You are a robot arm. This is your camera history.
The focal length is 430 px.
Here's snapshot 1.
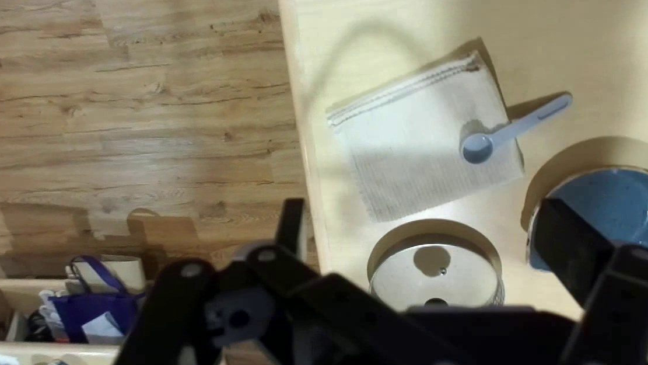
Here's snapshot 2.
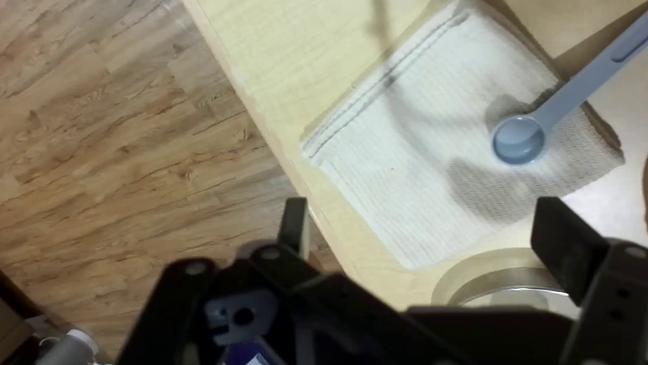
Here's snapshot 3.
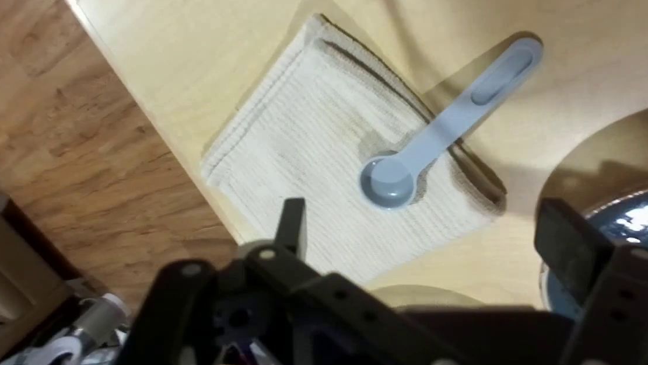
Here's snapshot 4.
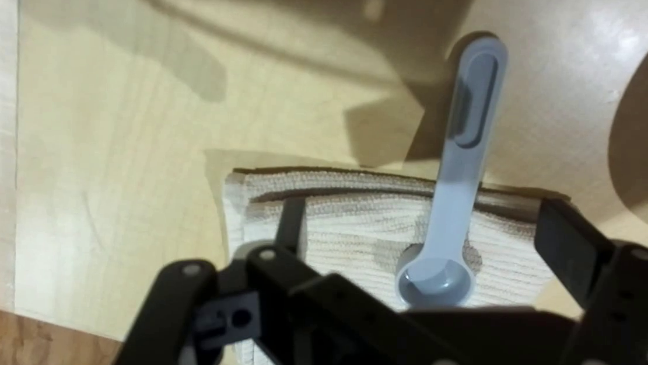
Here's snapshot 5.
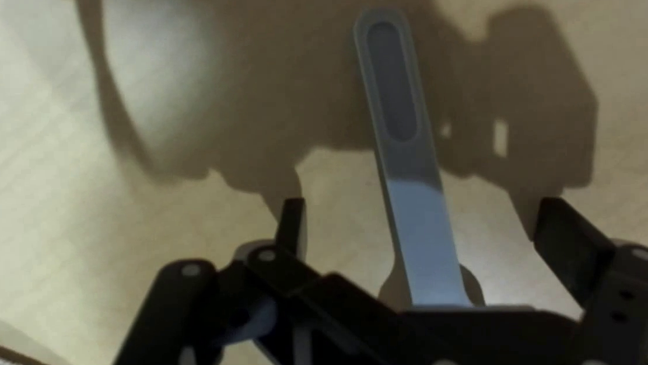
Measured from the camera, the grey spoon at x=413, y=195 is 6 inches away.
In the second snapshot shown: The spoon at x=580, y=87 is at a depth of 12 inches.
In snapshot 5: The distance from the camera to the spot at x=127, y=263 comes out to 7 inches.
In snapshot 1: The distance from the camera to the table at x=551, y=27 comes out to 19 inches.
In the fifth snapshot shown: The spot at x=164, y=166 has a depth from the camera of 7 inches.
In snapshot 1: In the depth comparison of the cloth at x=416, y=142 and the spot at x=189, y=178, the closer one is the cloth at x=416, y=142.
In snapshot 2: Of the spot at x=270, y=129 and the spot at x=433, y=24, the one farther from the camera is the spot at x=270, y=129.
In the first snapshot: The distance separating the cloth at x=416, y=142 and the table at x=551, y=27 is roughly 8 inches.
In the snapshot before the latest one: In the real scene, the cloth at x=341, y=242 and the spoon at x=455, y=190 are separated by 3 inches, point to point.
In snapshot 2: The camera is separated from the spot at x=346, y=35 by 14 inches.
